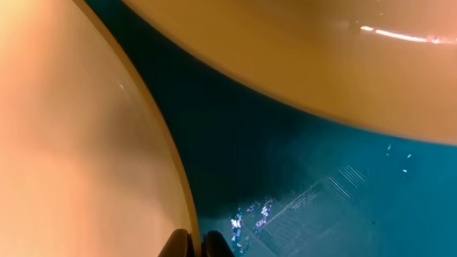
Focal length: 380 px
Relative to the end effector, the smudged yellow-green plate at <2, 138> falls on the left.
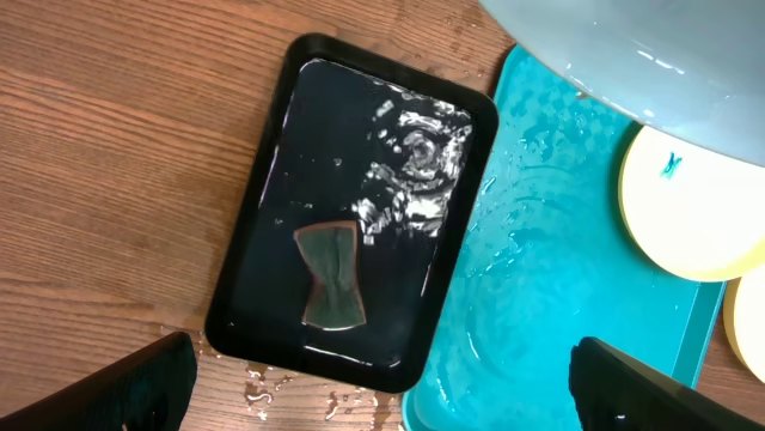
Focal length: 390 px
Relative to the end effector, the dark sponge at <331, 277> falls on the left.
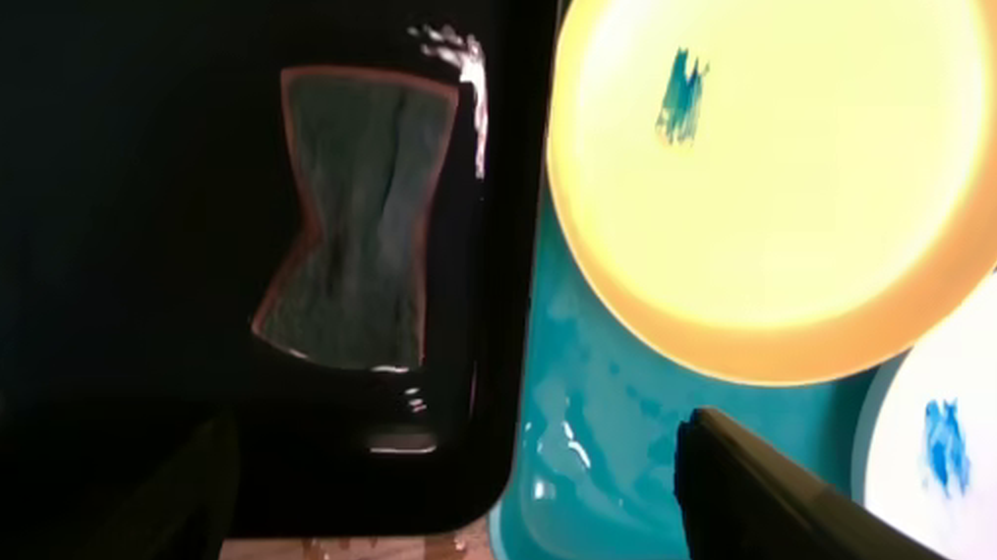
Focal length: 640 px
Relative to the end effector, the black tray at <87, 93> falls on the left.
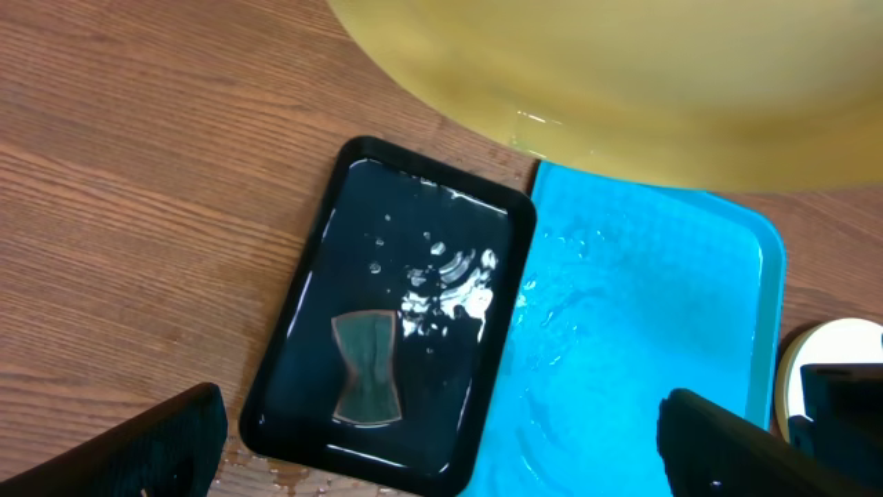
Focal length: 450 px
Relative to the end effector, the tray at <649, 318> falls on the right.
